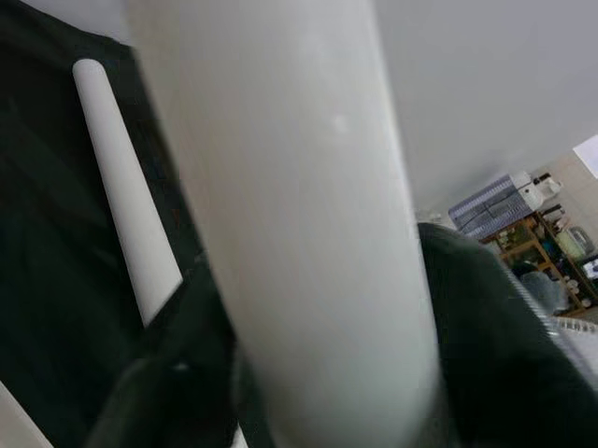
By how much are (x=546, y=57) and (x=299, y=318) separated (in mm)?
1010

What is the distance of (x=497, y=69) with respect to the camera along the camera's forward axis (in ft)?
2.692

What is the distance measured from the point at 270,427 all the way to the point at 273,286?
0.028m

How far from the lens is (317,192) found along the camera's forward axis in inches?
2.05

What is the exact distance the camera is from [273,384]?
60 millimetres

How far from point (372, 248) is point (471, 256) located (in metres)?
0.020

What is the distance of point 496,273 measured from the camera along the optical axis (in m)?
0.060

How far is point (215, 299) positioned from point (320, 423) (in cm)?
2.5

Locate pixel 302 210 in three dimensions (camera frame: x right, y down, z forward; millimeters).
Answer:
(0, -2, 52)

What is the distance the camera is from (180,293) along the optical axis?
65mm

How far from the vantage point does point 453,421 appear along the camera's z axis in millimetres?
61

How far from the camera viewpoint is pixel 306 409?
0.059 m

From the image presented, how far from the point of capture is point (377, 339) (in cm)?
5.5

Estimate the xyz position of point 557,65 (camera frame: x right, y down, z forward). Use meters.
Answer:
(0.580, -0.364, 0.859)

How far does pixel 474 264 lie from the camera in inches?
2.43

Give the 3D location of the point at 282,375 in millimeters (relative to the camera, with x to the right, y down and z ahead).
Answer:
(-3, 23, 59)

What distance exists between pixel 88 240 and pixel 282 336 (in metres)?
0.276

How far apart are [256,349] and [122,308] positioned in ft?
0.801
